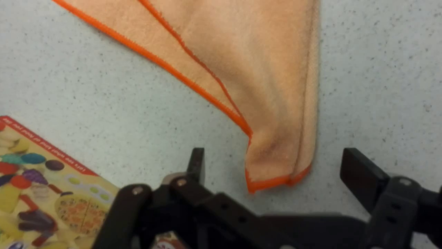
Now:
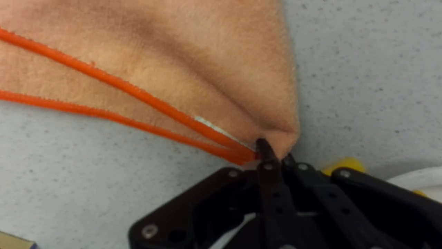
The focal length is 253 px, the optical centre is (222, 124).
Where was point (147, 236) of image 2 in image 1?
on the gripper
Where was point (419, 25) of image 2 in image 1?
out of view
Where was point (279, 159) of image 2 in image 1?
on the gripper
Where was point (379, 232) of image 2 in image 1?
on the gripper
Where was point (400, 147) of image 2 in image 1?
out of view
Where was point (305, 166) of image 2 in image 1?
on the gripper
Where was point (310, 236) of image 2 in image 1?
on the gripper
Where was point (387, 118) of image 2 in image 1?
out of view
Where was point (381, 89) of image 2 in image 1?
out of view
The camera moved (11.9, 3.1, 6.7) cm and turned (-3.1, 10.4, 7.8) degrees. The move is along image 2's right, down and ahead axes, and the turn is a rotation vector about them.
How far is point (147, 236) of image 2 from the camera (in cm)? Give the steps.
Same point in image 1: it moves with the camera, so can't triangulate
Estimated depth ≈ 8.3 cm
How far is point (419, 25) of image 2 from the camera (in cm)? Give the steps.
Same point in image 1: out of view, so can't triangulate
Estimated depth ≈ 14.5 cm
